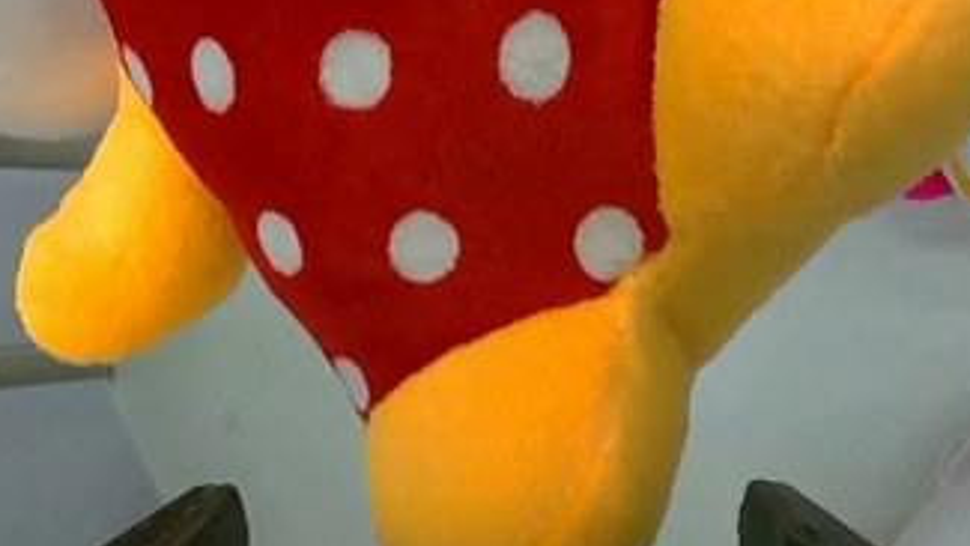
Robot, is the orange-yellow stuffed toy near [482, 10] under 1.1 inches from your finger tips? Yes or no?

No

